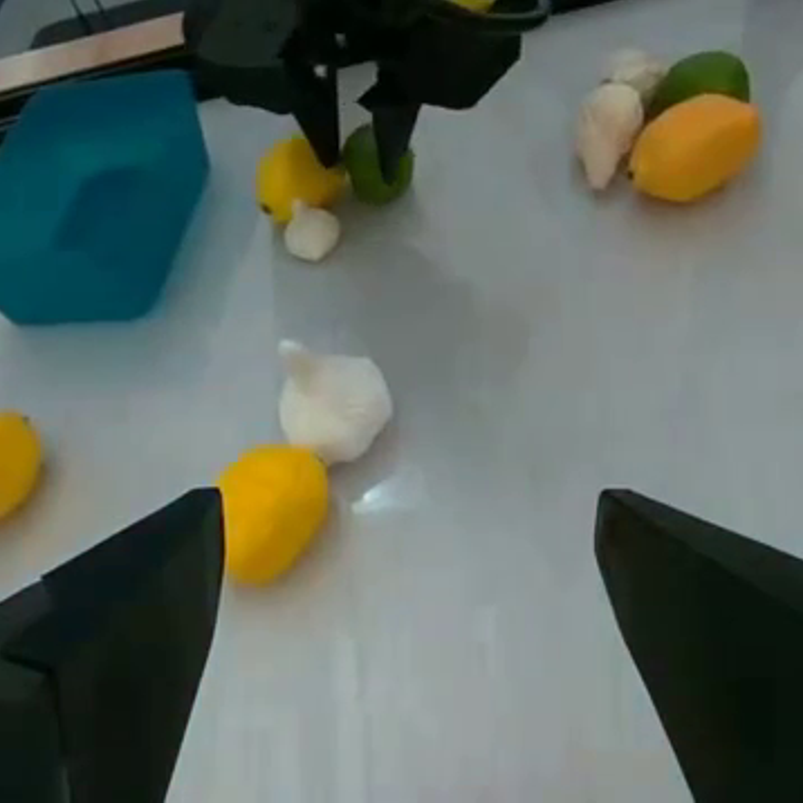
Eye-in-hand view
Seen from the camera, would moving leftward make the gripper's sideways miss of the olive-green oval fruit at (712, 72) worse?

Yes.

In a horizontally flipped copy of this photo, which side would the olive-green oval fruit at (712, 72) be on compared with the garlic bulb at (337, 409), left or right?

Left.

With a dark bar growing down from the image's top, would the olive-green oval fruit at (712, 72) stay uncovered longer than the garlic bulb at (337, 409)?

No.

